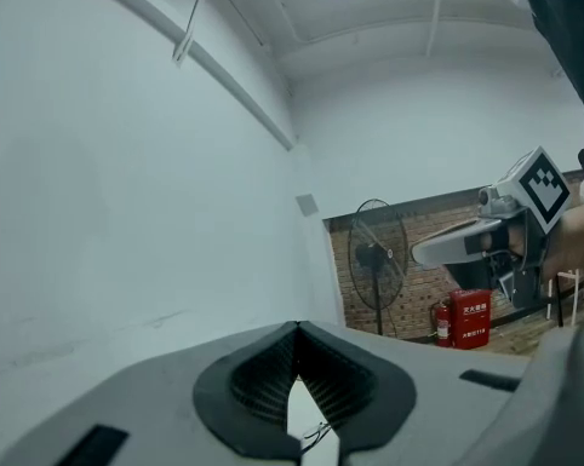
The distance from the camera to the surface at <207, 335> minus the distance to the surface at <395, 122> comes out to -1.0 m.
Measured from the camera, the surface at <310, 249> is 1.7 m away.
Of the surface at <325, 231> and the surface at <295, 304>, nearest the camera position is the surface at <295, 304>.
